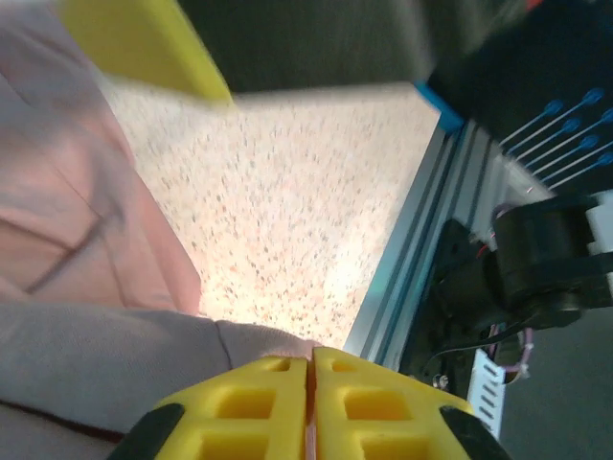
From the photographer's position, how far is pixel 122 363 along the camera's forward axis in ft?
0.48

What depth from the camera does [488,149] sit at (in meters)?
0.55

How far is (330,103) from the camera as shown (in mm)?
422

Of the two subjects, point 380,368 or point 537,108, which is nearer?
point 380,368

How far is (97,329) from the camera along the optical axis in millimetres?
154

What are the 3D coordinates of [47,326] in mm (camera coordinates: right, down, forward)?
(-107, 40, 152)

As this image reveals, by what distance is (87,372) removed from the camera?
146mm

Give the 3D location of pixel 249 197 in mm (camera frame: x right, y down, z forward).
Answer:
(-48, -27, 318)

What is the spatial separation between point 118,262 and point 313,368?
0.17 m

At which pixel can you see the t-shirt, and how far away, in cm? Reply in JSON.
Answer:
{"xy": [85, 239], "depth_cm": 21.0}

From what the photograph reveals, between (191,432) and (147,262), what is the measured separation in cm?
18.2

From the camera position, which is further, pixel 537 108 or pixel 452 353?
pixel 537 108

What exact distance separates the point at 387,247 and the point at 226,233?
0.16 metres

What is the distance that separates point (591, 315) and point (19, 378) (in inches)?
23.82

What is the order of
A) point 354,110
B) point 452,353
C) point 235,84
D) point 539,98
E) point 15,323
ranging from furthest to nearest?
point 539,98 > point 354,110 > point 452,353 > point 15,323 > point 235,84

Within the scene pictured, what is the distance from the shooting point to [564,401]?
398mm

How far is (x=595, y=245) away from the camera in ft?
0.82

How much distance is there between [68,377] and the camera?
5.73 inches
